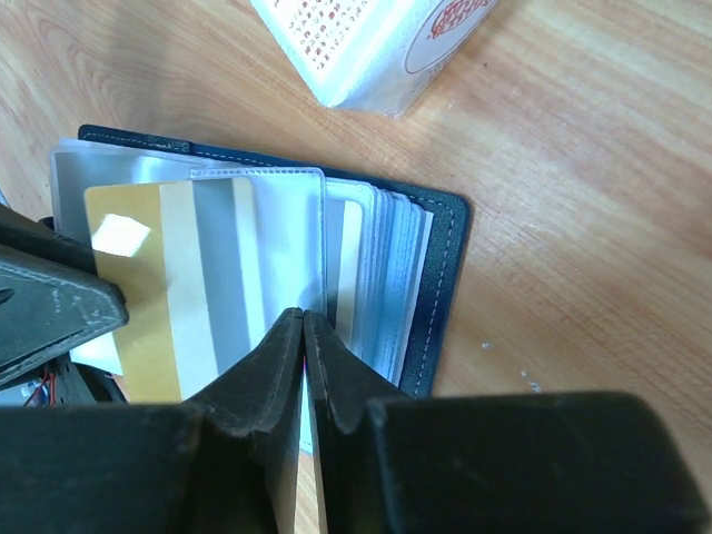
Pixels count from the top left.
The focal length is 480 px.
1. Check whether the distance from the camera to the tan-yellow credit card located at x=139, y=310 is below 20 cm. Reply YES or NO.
YES
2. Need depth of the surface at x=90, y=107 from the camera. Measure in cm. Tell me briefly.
Roughly 25.0 cm from the viewpoint.
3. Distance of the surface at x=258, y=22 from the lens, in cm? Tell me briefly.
Roughly 16.2 cm.
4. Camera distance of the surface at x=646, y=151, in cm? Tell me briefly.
10.3 cm.
